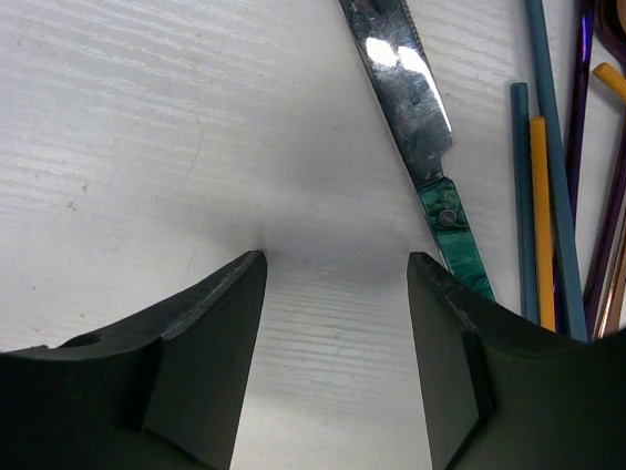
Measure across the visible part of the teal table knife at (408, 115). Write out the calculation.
True span ≈ 1.7 cm
Endpoints: (387, 124), (441, 103)
Apparent span = √((441 − 387)² + (124 − 103)²) = 58 px
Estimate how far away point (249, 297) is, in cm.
13.2
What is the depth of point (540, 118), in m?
0.13
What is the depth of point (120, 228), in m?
0.14
